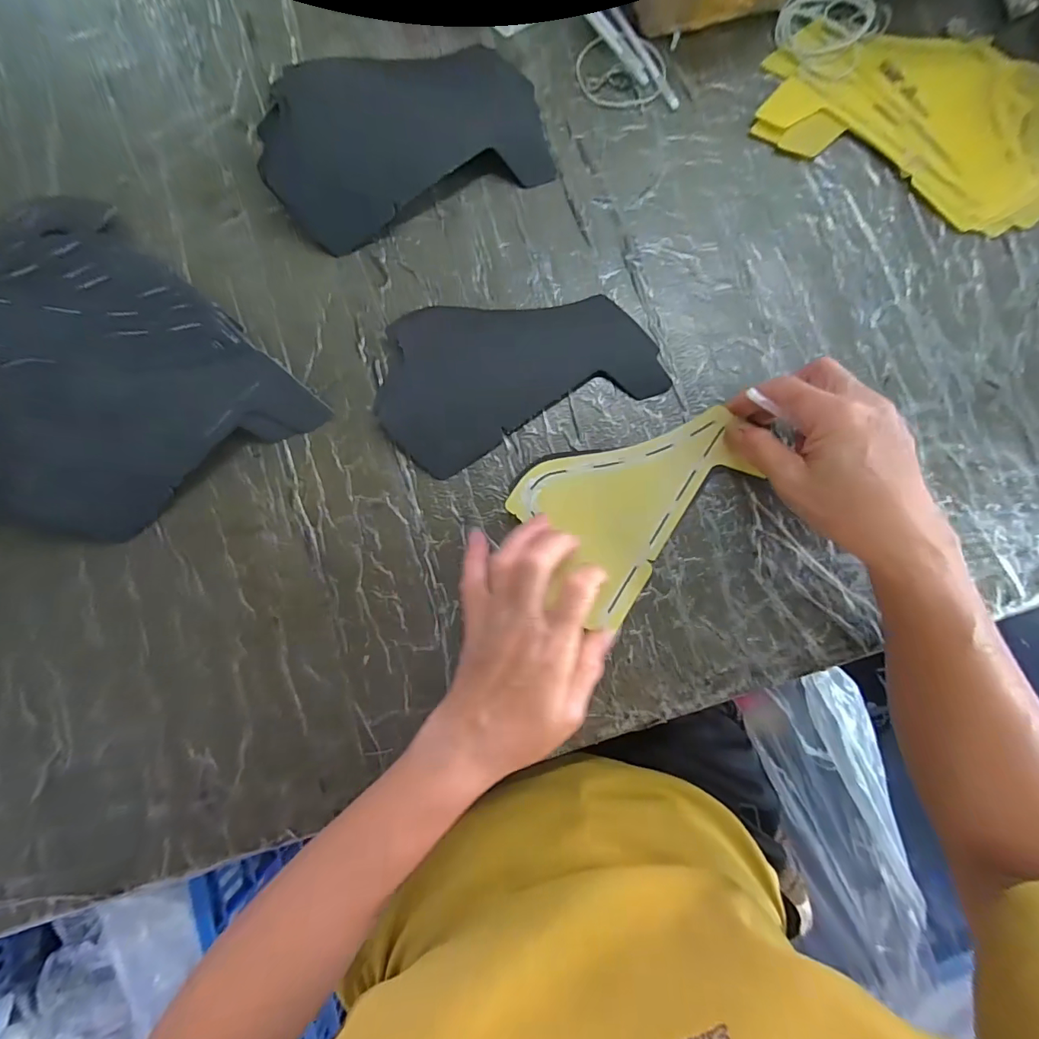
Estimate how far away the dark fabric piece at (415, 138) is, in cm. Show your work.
Opposite edges: (263, 181), (532, 85)
Physical size ≈ 20.7 cm
Size in pixels = √((532 - 263)² + (181 - 85)²) = 286 px
Focal length ≈ 470 px
Depth = focal length × physical size / size in pixels = 470 × 20.7 / 286 = 34.0 cm
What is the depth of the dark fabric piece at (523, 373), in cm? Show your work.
Opposite edges: (378, 425), (636, 322)
Physical size ≈ 19.8 cm
Size in pixels = √((636 - 378)² + (425 - 322)²) = 278 px
Depth = focal length × physical size / size in pixels = 470 × 19.8 / 278 = 33.5 cm
